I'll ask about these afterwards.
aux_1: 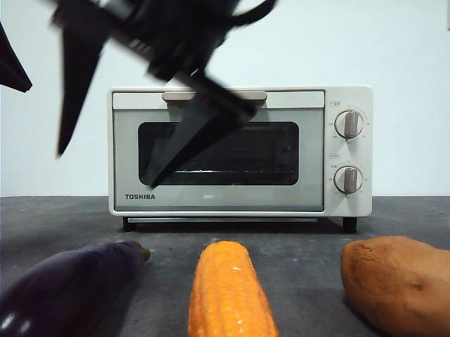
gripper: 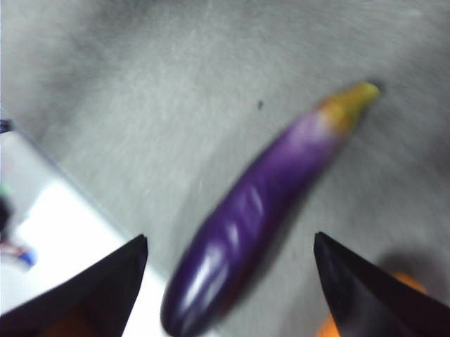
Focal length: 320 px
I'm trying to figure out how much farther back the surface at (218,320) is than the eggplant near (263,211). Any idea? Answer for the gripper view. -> ~0.03 meters
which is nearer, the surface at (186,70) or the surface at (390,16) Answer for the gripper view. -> the surface at (390,16)
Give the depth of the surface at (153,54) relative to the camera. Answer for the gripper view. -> ~0.24 meters
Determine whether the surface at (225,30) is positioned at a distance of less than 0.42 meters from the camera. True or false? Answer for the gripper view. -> true
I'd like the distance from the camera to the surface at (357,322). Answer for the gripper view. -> ~0.09 meters
